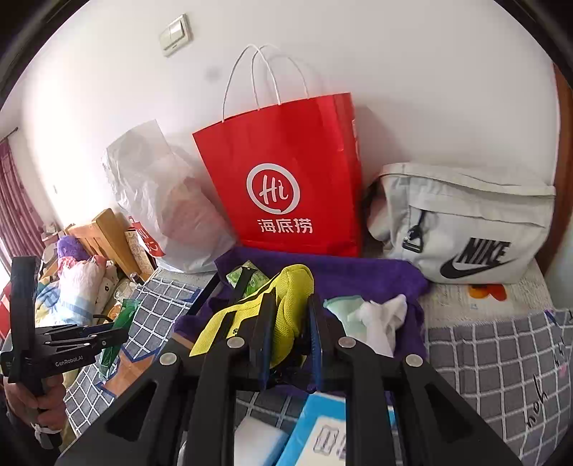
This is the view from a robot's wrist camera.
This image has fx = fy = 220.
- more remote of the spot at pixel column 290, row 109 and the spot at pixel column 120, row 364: the spot at pixel column 120, row 364
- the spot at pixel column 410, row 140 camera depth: 30.5 cm
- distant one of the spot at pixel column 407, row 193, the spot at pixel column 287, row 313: the spot at pixel column 407, row 193
